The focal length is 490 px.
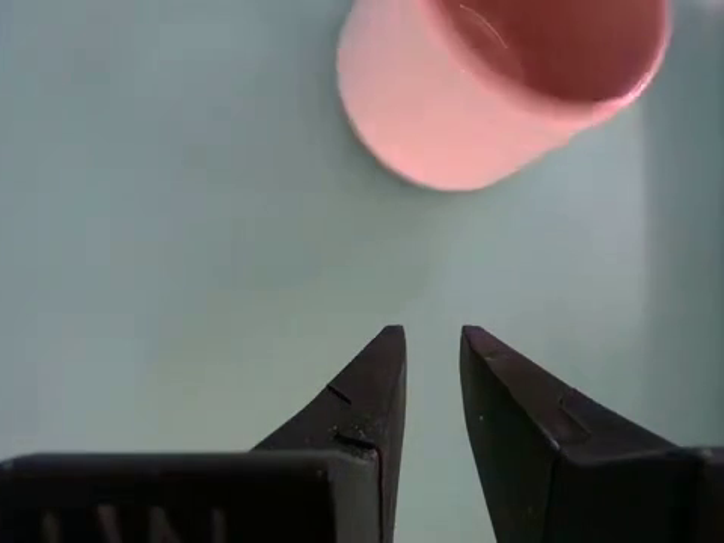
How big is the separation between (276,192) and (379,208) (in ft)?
0.157

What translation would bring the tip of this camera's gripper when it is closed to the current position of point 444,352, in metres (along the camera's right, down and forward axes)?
(0.022, 0.021, 0.132)

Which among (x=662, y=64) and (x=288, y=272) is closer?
(x=288, y=272)

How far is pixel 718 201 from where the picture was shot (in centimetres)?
26.8

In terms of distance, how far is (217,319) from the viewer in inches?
8.67

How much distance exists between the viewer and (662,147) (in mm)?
261

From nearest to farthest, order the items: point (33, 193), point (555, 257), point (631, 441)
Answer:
point (631, 441), point (33, 193), point (555, 257)

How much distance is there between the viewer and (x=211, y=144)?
218 mm

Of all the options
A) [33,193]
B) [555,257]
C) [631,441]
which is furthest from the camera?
[555,257]

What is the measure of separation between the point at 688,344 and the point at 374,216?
0.199 meters

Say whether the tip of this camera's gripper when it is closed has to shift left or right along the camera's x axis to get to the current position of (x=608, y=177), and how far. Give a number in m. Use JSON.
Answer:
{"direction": "right", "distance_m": 0.115}

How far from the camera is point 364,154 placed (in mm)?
231

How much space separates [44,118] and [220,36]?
7.9cm

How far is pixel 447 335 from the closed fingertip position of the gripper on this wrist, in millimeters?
135

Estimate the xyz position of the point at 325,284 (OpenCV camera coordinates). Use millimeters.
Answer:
(-17, 6, 228)

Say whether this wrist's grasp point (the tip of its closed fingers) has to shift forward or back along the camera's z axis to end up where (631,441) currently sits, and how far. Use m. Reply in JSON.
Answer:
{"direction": "back", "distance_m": 0.050}

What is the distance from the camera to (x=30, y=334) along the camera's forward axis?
0.680 ft

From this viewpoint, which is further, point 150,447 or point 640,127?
point 640,127

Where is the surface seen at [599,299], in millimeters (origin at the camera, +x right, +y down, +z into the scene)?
(130, 15, 255)

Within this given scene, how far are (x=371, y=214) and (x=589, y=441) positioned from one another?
0.181 m

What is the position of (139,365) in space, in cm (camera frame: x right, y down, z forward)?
(-9.4, 4.0, 21.5)

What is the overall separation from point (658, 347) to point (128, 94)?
29.5cm

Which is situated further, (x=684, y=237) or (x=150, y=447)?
(x=684, y=237)

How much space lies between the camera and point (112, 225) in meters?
0.212

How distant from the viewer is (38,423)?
0.209 meters

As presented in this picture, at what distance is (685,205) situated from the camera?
0.867ft

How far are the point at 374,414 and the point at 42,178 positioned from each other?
0.200 m
